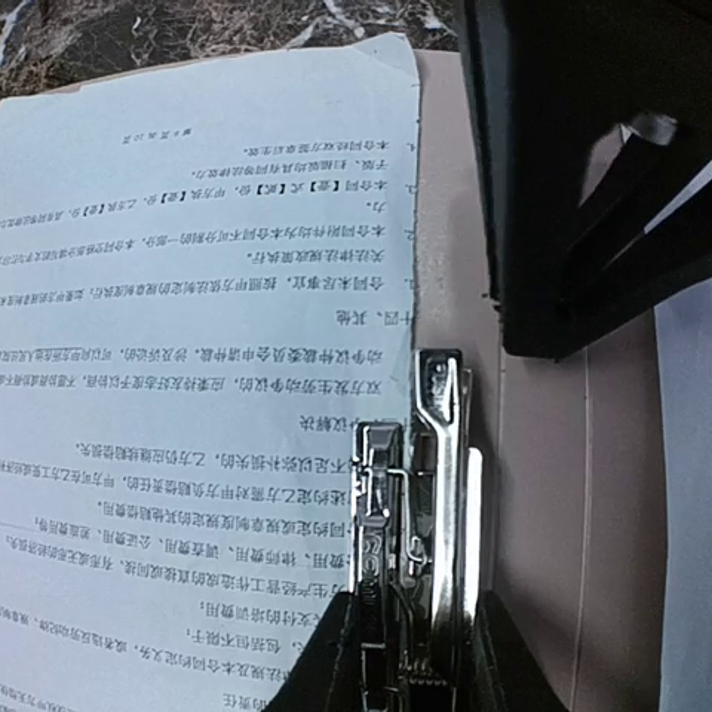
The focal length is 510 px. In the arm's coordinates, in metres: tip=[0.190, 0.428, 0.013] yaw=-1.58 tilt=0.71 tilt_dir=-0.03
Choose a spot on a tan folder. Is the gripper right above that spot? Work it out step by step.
Tan folder: pixel (540, 475)
Where the gripper would land: (416, 612)
Offset right in the image ≈ 0.028 m
Offset up in the image ≈ 0.028 m
Image right, in the arm's axes = (cos(yaw), sin(yaw)) = (cos(-1.58), sin(-1.58)) = (-0.009, -1.000)
Image up, in the arm's axes = (-sin(yaw), cos(yaw)) = (1.000, -0.009)
Move = offset right · image right + offset up · image up = 0.028 · (-0.009, -1.000) + 0.028 · (1.000, -0.009) = (0.028, -0.028) m
Target = tip + move = (0.190, 0.428) + (0.028, -0.028) = (0.218, 0.400) m
Distance to move = √(0.028² + (-0.028)²) = 0.040 m
Lined up (within 0.02 m)? 0.040 ≥ 0.02, so no
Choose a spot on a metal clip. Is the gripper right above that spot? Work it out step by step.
Metal clip: pixel (417, 490)
Where the gripper would land: (416, 612)
Offset right in the image ≈ 0.001 m
Offset up in the image ≈ 0.026 m
Image right, in the arm's axes = (cos(yaw), sin(yaw)) = (cos(-1.58), sin(-1.58)) = (-0.009, -1.000)
Image up, in the arm's axes = (-sin(yaw), cos(yaw)) = (1.000, -0.009)
Move = offset right · image right + offset up · image up = 0.001 · (-0.009, -1.000) + 0.026 · (1.000, -0.009) = (0.026, -0.001) m
Target = tip + move = (0.190, 0.428) + (0.026, -0.001) = (0.216, 0.427) m
Distance to move = √(0.026² + (-0.001)²) = 0.026 m
Lined up (within 0.02 m)? 0.026 ≥ 0.02, so no
